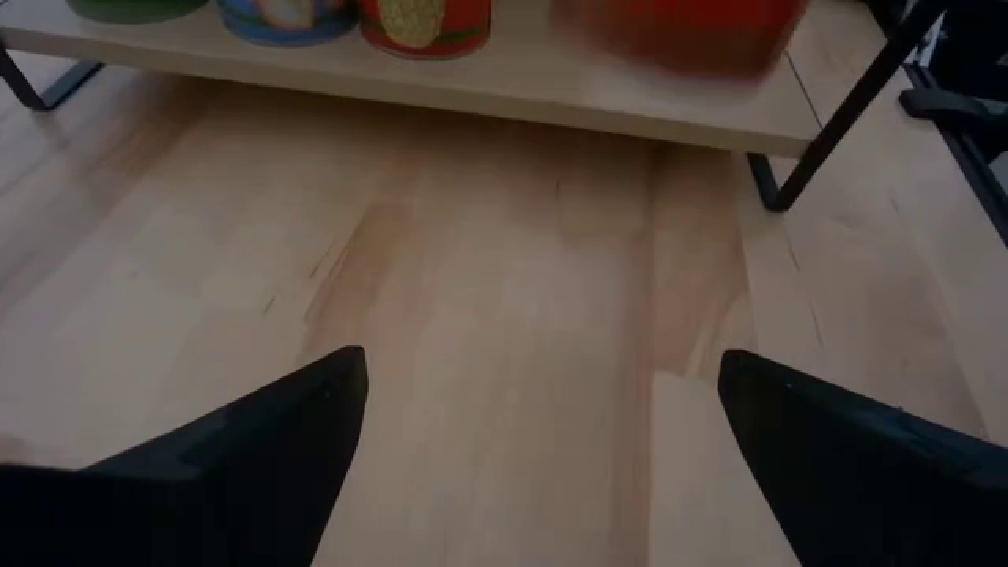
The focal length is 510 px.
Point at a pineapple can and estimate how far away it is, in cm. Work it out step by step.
Location: (418, 29)
Edge pixels: (363, 29), (489, 29)
Apparent size = 489 - 363 = 126 px
True size ≈ 6.4 cm
Distance from the camera = focal length · true size / apparent size = 510 · 6.4 / 126 = 25.9 cm
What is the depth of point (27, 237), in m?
0.211
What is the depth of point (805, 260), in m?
0.258
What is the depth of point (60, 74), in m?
0.272
